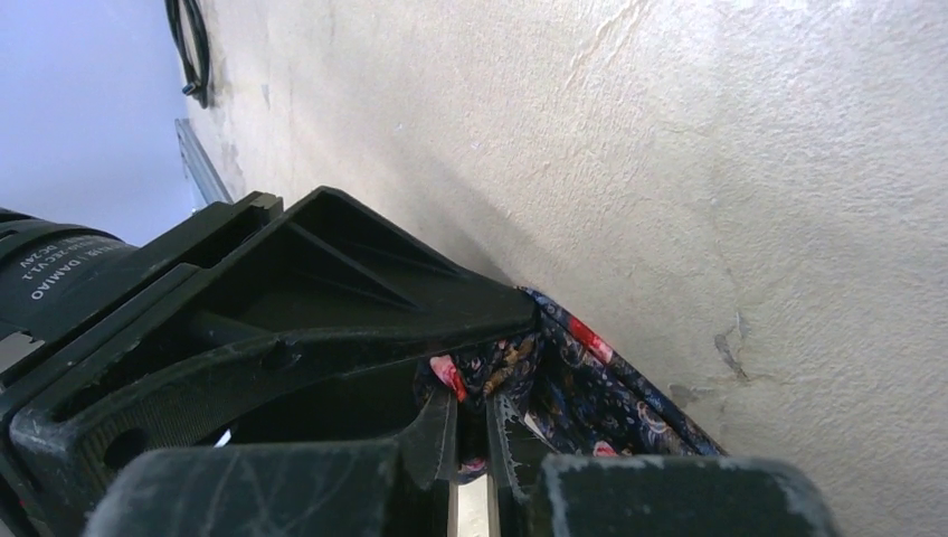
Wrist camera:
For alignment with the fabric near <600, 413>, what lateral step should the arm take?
Right by 3.7 cm

